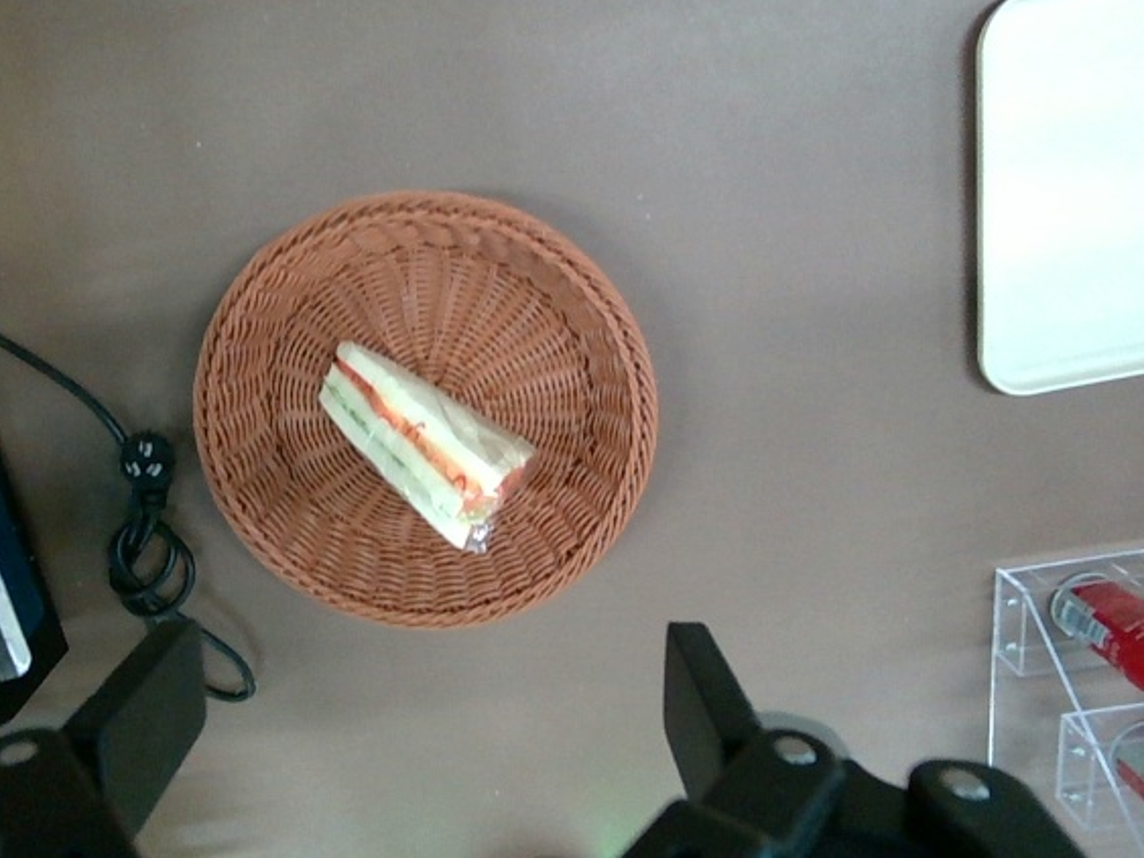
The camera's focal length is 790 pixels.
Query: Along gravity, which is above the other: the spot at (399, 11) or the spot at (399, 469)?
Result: the spot at (399, 469)
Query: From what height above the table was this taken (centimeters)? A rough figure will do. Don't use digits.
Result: fifty-three centimetres
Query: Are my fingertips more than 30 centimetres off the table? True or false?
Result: true
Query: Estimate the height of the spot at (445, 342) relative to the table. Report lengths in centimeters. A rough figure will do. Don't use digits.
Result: two centimetres
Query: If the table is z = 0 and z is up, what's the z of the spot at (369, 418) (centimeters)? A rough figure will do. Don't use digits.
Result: seven centimetres
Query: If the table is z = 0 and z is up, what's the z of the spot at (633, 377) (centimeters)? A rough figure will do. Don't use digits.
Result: six centimetres
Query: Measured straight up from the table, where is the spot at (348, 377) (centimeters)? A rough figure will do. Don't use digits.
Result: five centimetres
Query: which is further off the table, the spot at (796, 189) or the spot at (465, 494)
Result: the spot at (465, 494)
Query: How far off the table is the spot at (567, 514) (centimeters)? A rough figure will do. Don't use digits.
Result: three centimetres
